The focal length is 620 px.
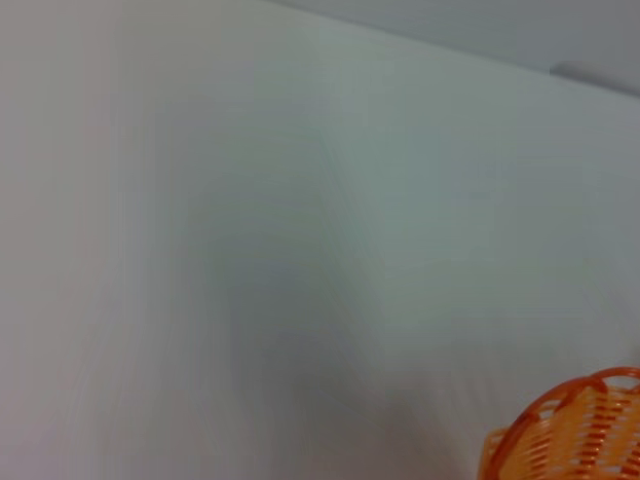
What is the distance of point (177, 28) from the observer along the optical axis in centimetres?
30.0

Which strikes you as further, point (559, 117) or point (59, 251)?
point (559, 117)

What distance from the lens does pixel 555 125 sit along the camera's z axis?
18.44 inches

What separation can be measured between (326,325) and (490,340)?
10.3 centimetres

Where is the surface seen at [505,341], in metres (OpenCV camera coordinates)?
(0.098, 0.054, 0.333)

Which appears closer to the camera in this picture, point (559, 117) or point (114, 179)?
point (114, 179)

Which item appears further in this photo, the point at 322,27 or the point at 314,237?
the point at 322,27

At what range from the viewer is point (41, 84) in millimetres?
246

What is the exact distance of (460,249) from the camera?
1.137 feet

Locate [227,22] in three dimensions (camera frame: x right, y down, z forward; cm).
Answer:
(-4.7, -11.1, 32.1)

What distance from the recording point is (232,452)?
224mm

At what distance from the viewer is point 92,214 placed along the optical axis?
9.22 inches

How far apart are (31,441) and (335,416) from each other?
0.114 metres

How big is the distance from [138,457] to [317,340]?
0.292ft

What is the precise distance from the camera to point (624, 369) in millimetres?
366

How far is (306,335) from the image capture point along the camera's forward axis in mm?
264

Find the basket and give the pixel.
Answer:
(571, 436)

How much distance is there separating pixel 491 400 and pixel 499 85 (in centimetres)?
23.8
